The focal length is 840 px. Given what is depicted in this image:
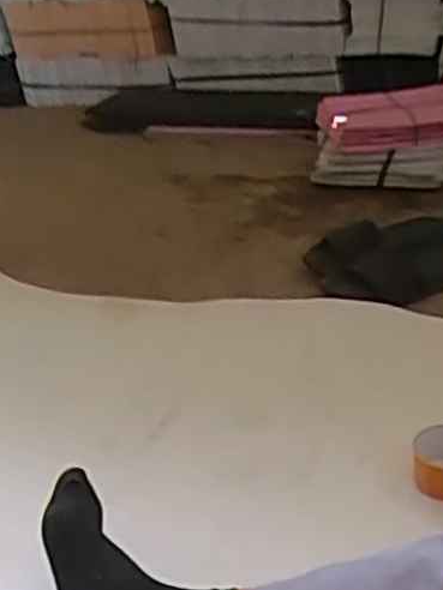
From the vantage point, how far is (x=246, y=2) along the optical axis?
1.99 m

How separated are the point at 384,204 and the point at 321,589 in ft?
3.50

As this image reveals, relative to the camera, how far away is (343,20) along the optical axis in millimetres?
2094

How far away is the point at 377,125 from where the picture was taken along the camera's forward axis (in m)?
1.60

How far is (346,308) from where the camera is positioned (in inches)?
45.49

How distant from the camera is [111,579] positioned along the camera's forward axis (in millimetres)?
729

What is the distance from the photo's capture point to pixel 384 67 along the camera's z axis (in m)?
2.09

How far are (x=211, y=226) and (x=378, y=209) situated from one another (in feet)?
1.03

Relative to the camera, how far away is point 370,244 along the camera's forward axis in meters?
1.33

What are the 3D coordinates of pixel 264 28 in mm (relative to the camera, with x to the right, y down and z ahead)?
(106, -619, 2041)

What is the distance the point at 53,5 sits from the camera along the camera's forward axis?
84.74 inches

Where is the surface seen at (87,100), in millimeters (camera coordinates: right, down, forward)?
(-338, -491, 2244)

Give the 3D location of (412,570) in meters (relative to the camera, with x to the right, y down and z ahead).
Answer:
(0.141, 0.204, 0.594)

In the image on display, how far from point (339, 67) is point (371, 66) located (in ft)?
0.32

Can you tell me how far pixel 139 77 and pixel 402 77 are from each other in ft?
2.17

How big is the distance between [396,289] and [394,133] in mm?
377

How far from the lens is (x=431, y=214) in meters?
1.49
